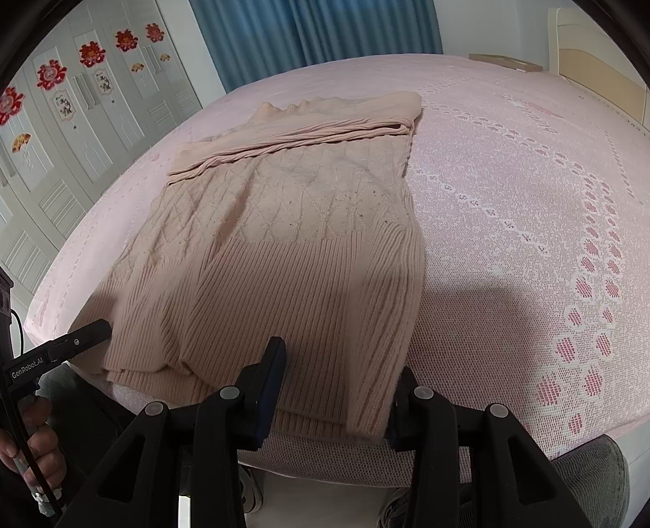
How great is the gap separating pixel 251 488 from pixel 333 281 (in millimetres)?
536

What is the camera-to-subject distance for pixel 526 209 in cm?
15.4

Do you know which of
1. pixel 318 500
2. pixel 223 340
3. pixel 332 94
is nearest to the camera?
pixel 223 340

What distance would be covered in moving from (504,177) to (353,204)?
150 millimetres

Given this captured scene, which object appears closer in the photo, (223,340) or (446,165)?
(223,340)

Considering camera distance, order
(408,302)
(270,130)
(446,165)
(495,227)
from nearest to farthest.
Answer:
(408,302) → (495,227) → (446,165) → (270,130)

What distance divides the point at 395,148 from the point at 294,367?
22.1 cm

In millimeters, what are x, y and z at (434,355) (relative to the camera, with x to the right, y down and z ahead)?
(52, 43, 110)

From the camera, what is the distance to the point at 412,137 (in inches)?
10.34

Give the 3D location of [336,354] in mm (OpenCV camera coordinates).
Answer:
(5, 42, 115)

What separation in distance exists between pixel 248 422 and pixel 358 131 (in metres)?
0.29

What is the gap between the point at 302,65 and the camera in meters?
1.70

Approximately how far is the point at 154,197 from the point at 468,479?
0.50 m

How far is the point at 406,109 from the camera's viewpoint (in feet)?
0.90

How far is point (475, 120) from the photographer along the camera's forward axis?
0.924 ft

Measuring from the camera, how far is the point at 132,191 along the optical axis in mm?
469

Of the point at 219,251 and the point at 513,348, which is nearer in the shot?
the point at 513,348

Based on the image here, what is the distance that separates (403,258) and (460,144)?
21.4 centimetres

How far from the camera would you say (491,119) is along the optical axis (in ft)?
0.93

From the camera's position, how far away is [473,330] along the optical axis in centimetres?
11.1

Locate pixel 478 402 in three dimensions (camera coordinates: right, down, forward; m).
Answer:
(0.068, 0.060, 0.088)

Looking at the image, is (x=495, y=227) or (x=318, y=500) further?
(x=318, y=500)

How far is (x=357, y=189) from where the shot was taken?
0.18m
